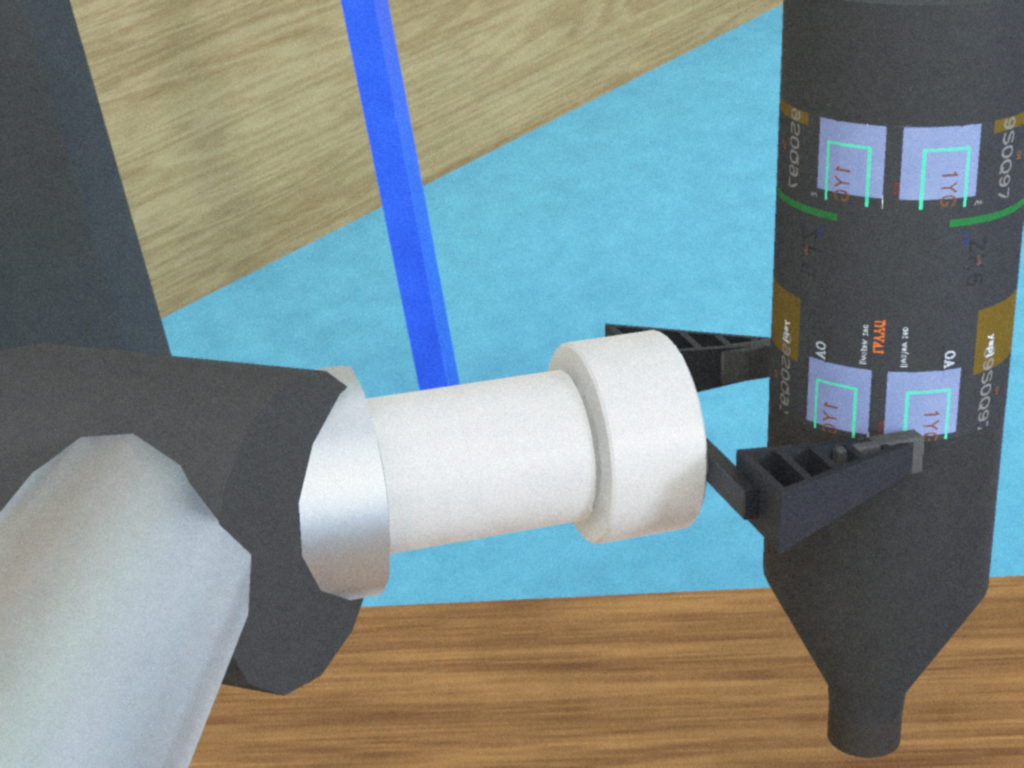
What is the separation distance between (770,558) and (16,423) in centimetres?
29.2

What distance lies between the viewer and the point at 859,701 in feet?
2.28

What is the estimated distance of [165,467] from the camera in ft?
1.70

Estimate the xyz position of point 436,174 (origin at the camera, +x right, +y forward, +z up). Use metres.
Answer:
(-0.147, 3.380, 0.409)

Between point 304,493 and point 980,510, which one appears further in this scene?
point 980,510

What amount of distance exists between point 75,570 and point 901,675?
359mm

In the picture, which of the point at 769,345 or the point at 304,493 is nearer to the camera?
the point at 304,493

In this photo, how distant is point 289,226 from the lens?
10.422 feet

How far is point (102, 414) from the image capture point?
0.54 m

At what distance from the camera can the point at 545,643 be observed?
88.4 cm

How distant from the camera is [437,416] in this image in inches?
23.20

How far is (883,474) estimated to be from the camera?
59.7 cm

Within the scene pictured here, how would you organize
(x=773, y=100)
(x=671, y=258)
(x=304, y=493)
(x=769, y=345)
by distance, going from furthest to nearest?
(x=773, y=100) > (x=671, y=258) > (x=769, y=345) > (x=304, y=493)

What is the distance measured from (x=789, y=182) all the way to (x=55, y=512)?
0.28 meters

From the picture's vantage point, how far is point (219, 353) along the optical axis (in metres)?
2.91

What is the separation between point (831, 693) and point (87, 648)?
0.38m

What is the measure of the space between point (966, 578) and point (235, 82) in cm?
251.2

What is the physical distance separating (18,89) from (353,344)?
1791 millimetres

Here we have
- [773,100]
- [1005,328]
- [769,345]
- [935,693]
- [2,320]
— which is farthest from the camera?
[773,100]

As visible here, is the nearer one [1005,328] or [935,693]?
[1005,328]

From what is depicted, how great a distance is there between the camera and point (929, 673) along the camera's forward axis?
2.708 ft

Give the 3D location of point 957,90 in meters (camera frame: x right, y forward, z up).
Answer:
(0.146, 0.567, 0.096)

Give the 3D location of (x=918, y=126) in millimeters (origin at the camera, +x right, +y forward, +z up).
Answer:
(134, 572, 85)
